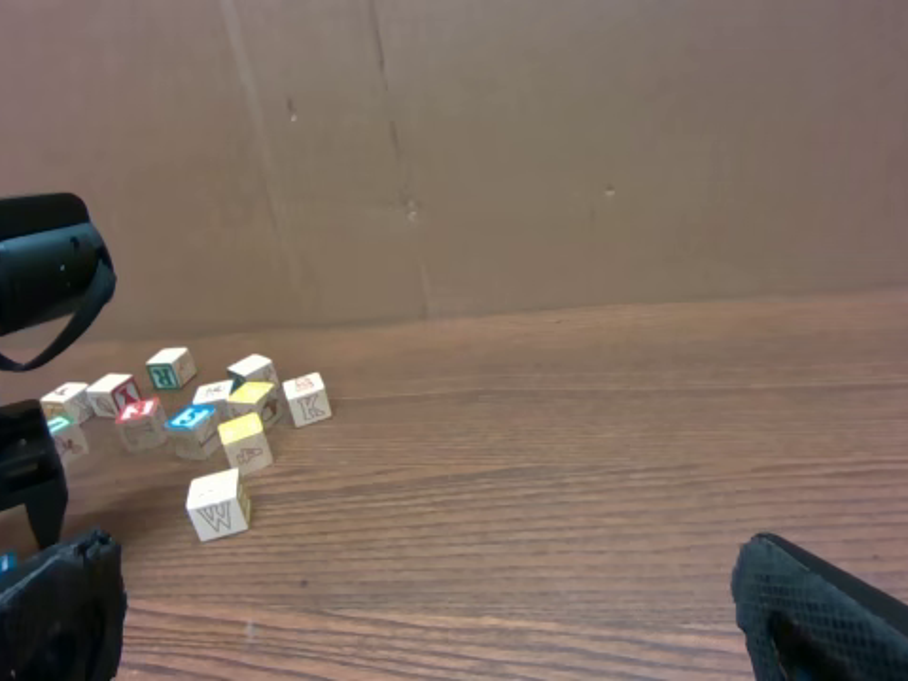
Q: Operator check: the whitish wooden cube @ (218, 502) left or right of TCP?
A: left
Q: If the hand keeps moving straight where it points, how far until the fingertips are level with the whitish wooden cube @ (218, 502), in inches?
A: approx. 9.1 inches
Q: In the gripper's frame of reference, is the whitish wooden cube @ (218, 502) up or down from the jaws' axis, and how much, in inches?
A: down by 7.0 inches
